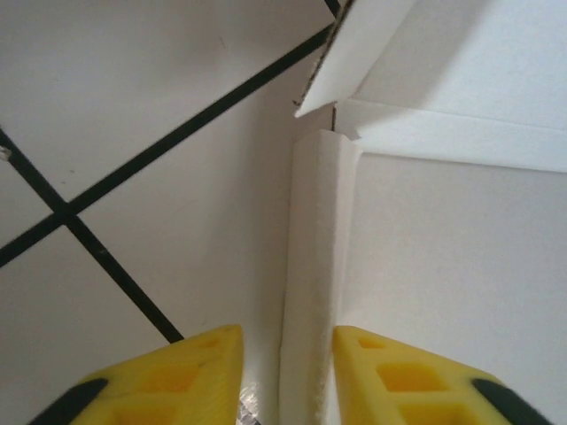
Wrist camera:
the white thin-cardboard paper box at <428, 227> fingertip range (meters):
0.066
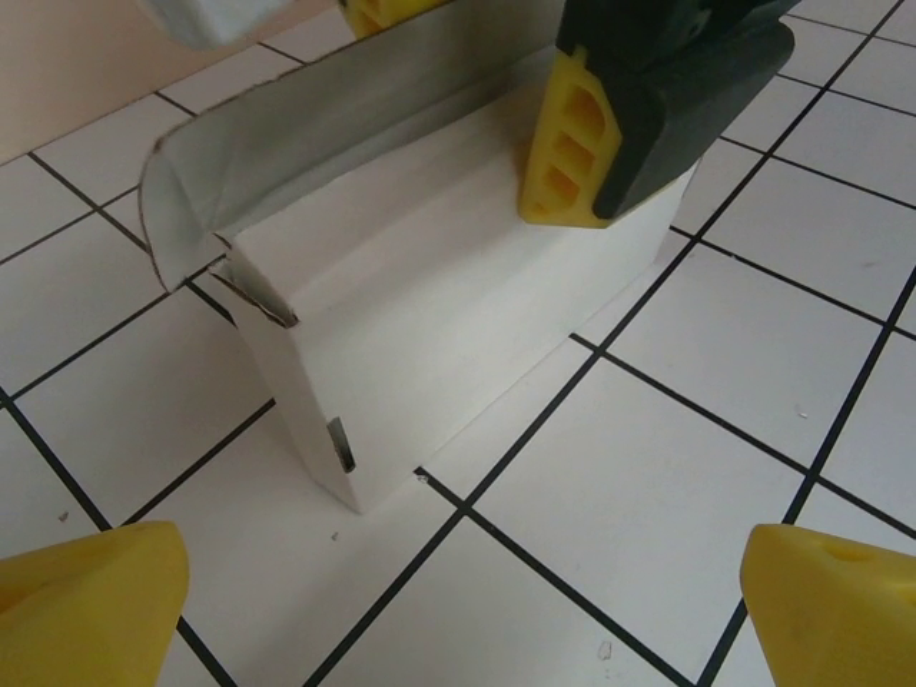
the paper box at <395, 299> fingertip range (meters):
0.072
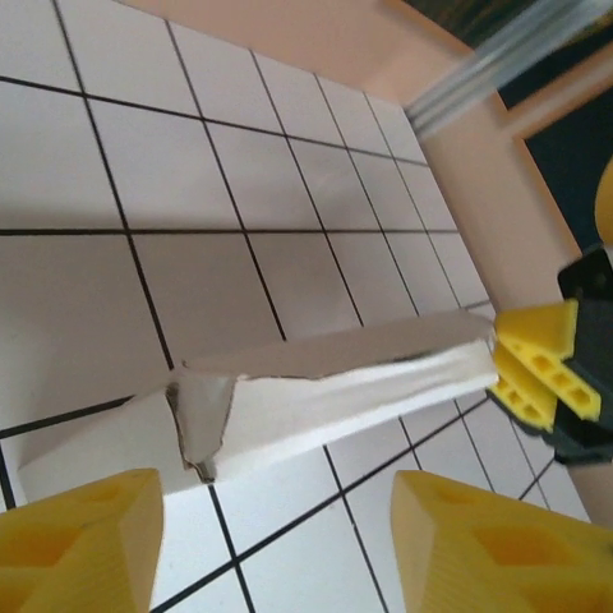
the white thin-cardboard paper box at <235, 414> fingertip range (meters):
0.050
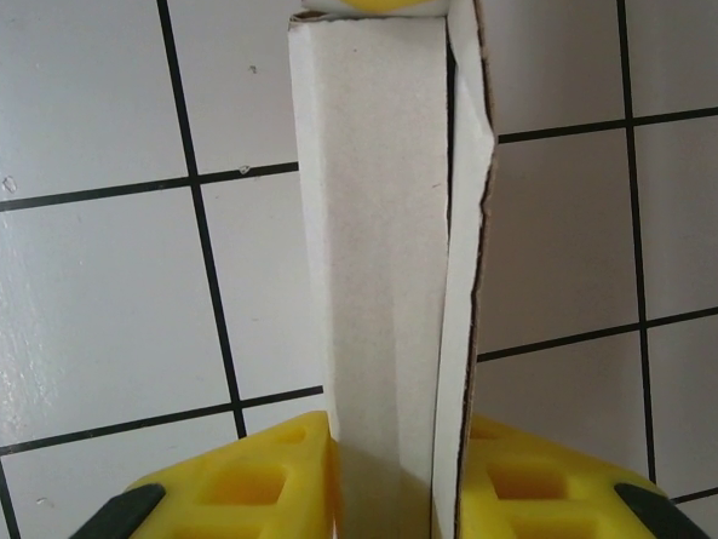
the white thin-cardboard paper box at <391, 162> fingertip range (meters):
0.056
